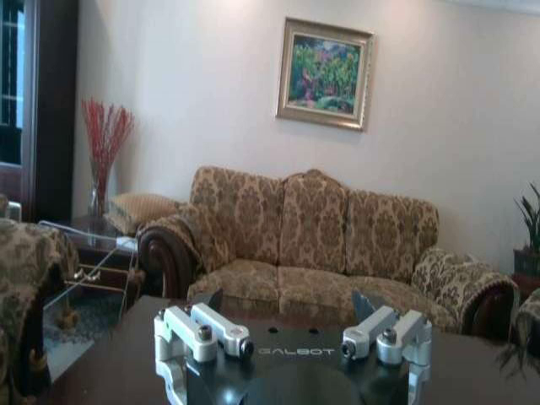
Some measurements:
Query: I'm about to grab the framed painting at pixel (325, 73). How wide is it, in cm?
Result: About 77.5cm.
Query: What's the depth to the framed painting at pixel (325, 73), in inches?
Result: It's 93.8in away.
